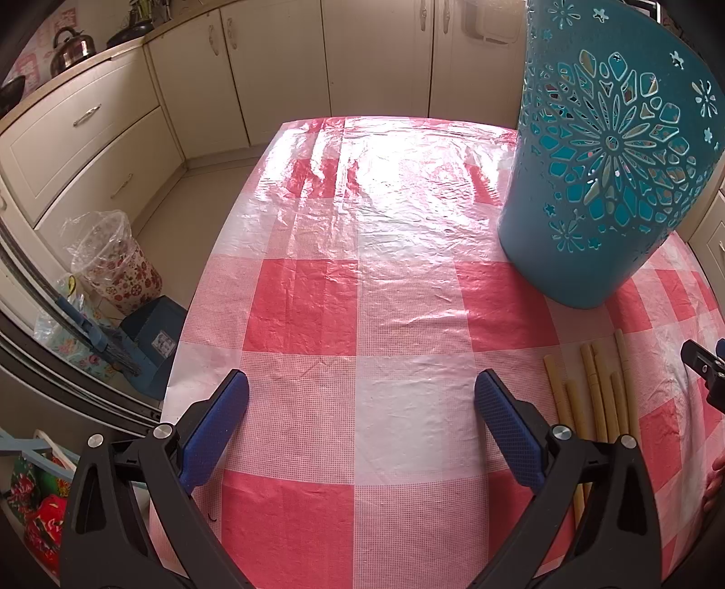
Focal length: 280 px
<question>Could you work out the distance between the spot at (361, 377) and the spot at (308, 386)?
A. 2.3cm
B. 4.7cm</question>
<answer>A</answer>
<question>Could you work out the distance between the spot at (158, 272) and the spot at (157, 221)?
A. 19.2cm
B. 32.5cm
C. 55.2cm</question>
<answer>B</answer>
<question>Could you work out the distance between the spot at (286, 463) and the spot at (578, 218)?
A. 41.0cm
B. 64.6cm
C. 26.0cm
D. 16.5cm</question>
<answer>D</answer>
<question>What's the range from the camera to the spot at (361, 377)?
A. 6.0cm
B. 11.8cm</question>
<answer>B</answer>
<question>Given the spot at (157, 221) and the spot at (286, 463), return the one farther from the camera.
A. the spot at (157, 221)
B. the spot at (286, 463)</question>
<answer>A</answer>
